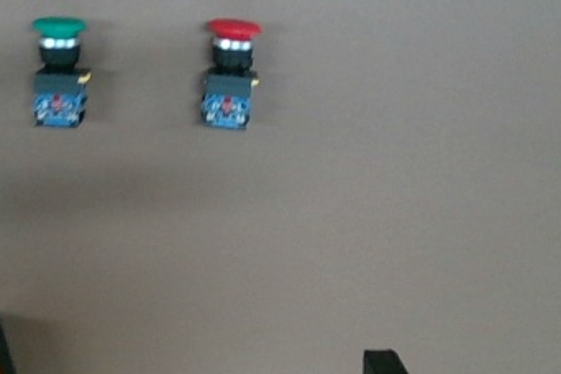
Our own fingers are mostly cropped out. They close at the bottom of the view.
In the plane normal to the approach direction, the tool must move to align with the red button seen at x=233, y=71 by 25 mm right and 69 mm up.
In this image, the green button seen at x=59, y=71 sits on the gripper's left.
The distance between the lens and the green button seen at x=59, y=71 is 467 mm.
